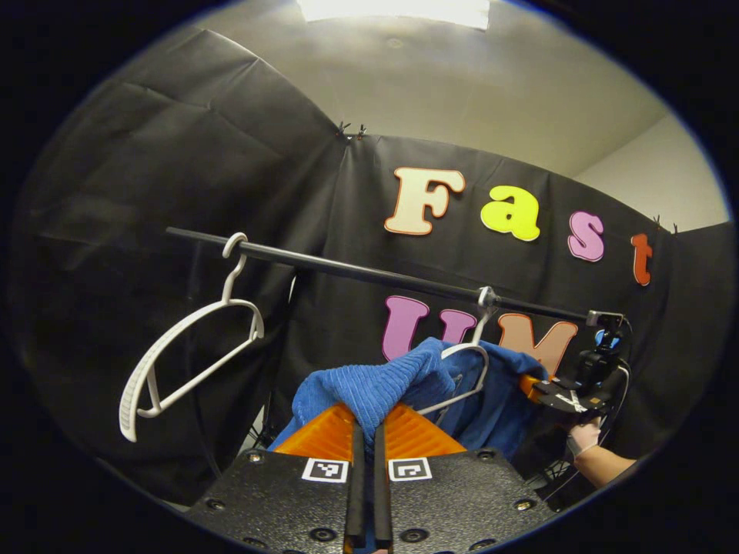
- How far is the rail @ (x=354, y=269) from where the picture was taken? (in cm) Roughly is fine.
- 27 centimetres
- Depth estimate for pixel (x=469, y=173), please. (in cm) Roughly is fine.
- 82 centimetres
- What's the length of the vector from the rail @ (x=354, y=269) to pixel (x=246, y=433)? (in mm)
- 964 millimetres
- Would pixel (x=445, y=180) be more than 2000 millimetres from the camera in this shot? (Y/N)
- N
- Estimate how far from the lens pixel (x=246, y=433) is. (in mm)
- 703 millimetres
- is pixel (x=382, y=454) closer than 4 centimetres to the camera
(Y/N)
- N
